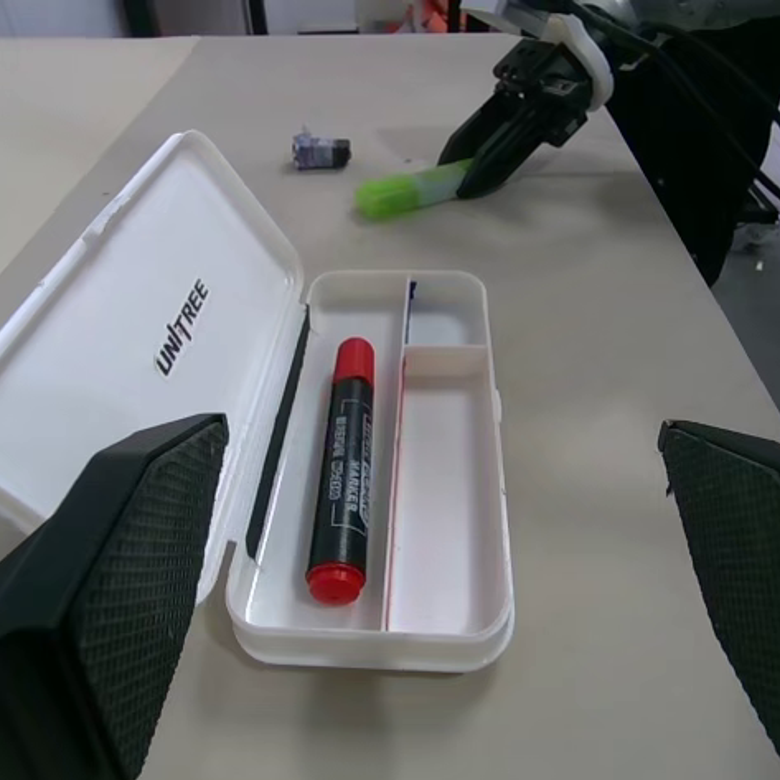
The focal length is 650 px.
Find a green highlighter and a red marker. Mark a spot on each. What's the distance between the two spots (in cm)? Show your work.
Green highlighter: at (381, 198), depth: about 36.9 cm
Red marker: at (333, 568), depth: about 19.1 cm
Difference across the image: about 16.4 cm
Depth difference = 36.9 - 19.1 = 17.8 cm
Distance = sqrt(difference across the image^2 + depth difference^2) = sqrt(16.4^2 + 17.8^2) = 24.2 cm
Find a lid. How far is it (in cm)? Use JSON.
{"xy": [165, 320], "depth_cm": 20.4}
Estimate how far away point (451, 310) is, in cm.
29.9
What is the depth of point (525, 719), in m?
0.168
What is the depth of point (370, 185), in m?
0.373
